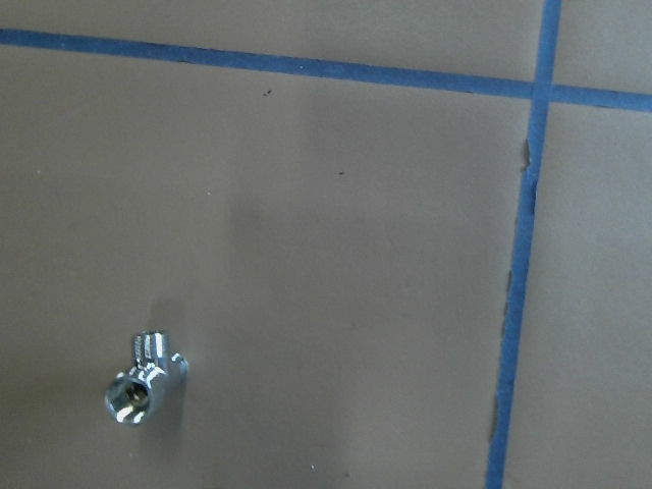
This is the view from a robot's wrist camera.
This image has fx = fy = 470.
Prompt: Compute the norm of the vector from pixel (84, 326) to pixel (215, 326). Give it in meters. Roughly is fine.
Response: Approx. 0.08 meters

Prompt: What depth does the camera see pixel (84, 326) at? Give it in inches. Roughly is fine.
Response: Approx. 11 inches

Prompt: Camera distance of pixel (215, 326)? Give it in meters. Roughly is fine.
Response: Approx. 0.28 meters

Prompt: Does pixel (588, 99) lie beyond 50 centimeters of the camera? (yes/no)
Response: No

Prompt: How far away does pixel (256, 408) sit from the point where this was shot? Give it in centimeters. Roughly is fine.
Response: Approx. 28 centimeters

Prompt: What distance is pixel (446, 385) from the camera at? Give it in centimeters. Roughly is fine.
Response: Approx. 28 centimeters

